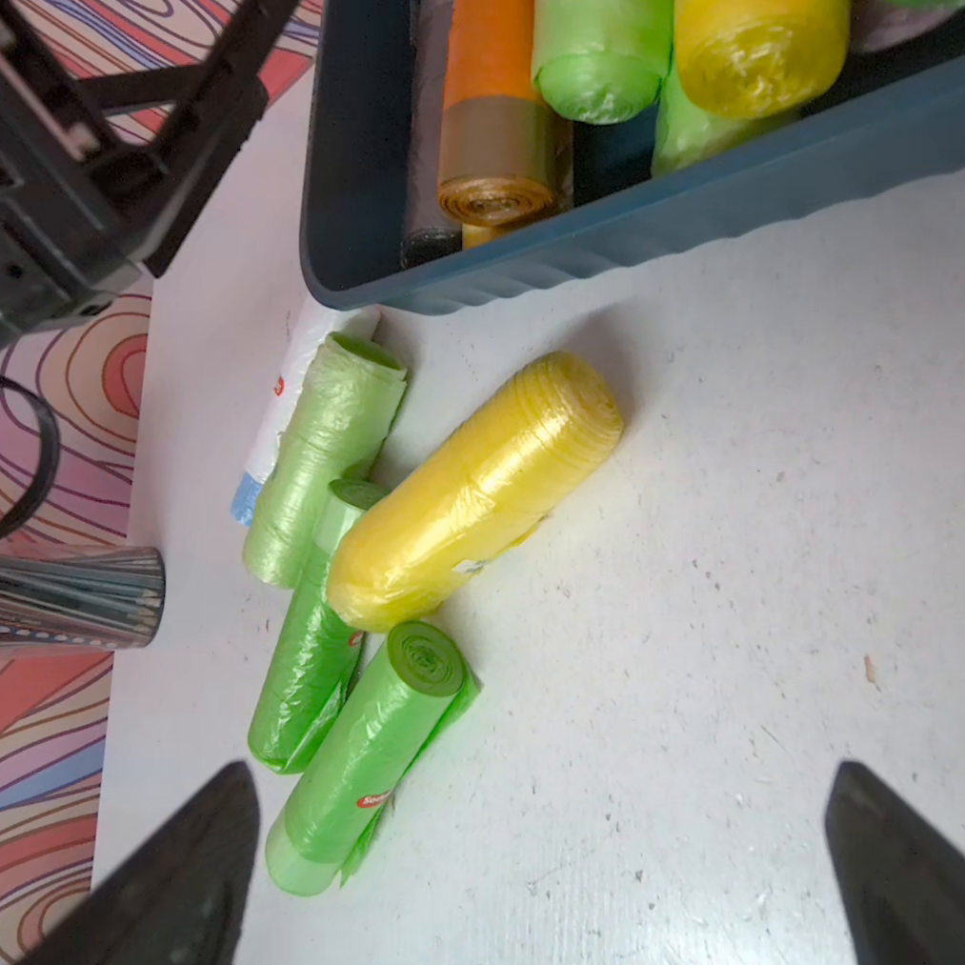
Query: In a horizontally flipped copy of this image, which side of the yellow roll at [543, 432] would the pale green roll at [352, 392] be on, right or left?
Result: right
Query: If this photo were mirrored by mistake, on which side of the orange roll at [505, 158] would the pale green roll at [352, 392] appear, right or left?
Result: right
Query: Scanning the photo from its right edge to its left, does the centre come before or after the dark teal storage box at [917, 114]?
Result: after
